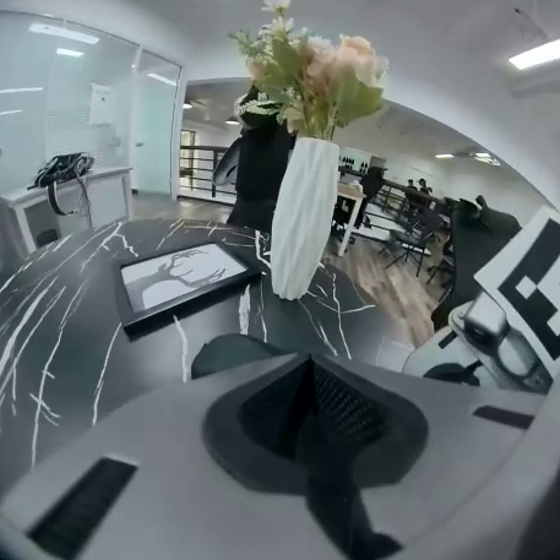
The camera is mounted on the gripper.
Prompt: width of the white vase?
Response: 66 millimetres.

